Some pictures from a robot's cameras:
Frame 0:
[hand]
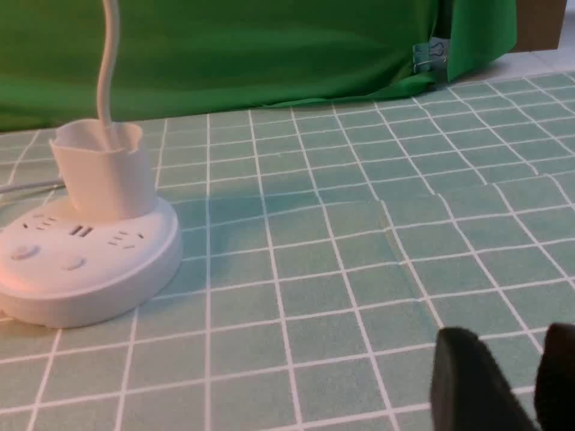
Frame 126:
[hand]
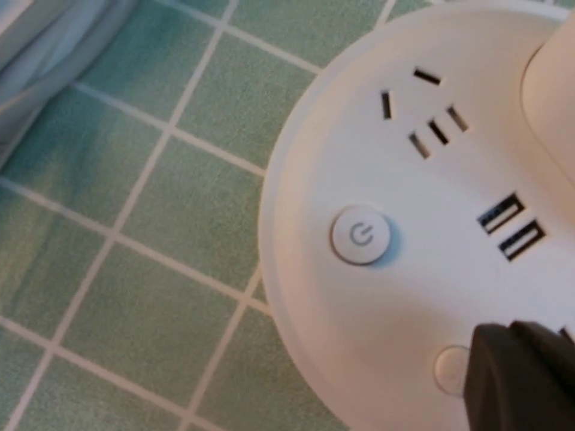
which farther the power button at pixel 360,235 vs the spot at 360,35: the spot at 360,35
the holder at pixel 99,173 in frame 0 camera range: 15.1 inches
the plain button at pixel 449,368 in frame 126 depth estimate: 5.4 inches
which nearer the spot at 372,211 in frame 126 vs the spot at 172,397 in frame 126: the spot at 372,211 in frame 126
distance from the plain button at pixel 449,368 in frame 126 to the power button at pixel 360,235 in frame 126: 1.6 inches
